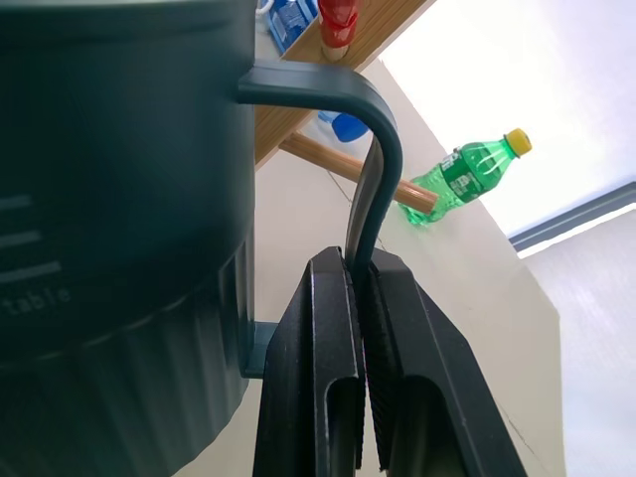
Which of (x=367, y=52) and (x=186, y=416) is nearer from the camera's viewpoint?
(x=186, y=416)

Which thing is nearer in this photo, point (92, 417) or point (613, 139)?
point (92, 417)

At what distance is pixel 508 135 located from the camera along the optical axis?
1.358ft

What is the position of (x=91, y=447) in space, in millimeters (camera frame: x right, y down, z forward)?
(-47, 45, 83)

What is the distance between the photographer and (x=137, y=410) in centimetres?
8.4

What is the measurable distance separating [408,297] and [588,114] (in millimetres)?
848

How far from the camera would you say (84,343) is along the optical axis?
0.224 feet

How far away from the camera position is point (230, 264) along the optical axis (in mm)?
79

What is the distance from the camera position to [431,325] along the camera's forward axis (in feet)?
0.22

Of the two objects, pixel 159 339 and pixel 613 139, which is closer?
pixel 159 339

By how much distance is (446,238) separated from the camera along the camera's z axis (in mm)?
492

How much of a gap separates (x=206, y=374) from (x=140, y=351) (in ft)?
0.07

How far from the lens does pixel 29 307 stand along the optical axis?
62mm

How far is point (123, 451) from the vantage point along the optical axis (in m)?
0.09

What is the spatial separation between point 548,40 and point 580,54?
60mm

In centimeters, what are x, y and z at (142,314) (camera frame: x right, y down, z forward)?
(-3.1, 1.4, 7.1)

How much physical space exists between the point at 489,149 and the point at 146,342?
43.2 cm

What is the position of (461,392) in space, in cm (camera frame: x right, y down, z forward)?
(2.3, 2.3, 5.9)

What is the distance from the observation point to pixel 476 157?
0.43m

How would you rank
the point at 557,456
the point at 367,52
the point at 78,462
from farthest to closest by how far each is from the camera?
the point at 557,456 > the point at 367,52 > the point at 78,462

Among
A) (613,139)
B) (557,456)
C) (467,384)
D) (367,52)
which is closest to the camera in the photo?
(467,384)

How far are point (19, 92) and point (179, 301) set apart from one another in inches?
1.64

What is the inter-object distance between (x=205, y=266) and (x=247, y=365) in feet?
0.15
